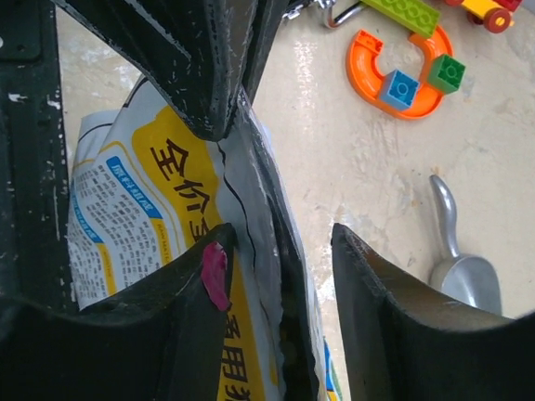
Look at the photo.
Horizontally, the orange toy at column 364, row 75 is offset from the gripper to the right.
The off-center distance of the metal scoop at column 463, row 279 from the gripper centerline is twenty centimetres right.
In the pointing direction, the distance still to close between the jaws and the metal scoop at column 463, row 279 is fifteen centimetres.
